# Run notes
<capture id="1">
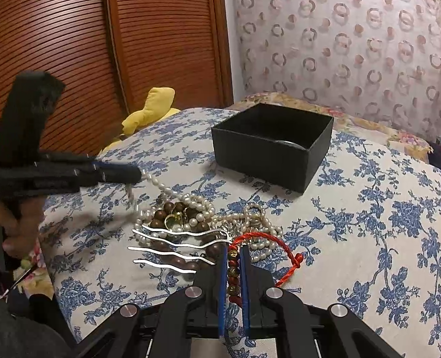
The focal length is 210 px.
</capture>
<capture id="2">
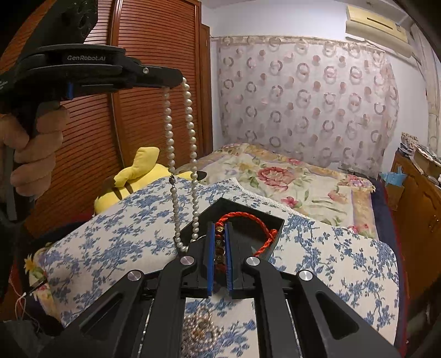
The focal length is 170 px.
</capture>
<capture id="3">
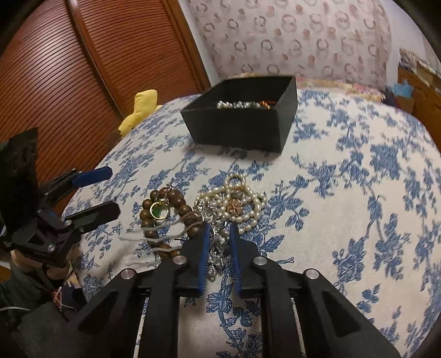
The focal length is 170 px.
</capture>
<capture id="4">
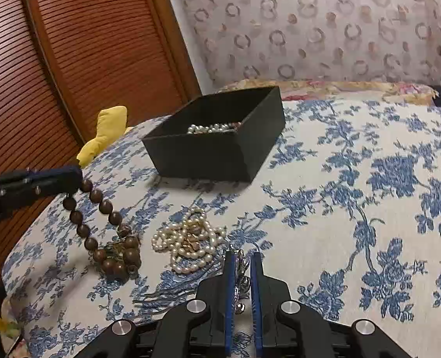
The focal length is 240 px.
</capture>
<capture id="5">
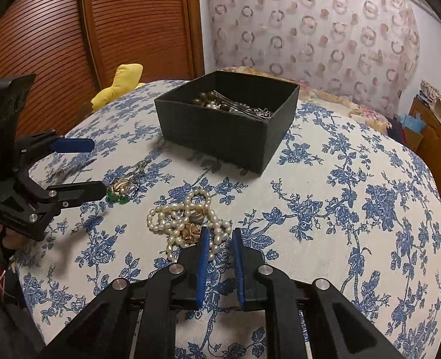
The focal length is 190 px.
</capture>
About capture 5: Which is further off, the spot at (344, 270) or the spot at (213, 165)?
spot at (213, 165)
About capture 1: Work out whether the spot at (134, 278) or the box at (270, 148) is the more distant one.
box at (270, 148)
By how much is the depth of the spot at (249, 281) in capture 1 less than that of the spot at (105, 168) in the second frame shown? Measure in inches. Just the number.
28
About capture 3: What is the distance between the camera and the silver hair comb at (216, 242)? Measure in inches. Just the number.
5
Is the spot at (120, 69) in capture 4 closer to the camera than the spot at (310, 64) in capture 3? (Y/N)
Y
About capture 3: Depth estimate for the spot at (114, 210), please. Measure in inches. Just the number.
5
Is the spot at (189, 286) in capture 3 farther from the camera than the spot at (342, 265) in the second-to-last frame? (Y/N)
N
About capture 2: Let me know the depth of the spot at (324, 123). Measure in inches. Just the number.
62
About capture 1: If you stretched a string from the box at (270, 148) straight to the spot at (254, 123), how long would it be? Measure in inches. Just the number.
5
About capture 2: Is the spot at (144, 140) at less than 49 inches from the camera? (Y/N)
Y
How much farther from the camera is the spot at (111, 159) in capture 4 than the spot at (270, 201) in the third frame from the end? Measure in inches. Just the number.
11
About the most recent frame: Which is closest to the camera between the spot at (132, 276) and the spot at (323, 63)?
spot at (132, 276)
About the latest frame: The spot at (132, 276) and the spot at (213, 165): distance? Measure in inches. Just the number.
5
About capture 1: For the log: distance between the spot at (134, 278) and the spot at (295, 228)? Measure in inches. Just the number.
6
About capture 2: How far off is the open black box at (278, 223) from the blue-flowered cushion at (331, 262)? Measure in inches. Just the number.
5
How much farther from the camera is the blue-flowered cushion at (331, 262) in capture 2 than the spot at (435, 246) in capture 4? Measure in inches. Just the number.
5
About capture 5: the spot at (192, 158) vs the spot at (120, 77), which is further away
spot at (120, 77)
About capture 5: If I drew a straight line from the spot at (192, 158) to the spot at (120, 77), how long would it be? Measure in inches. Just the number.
22
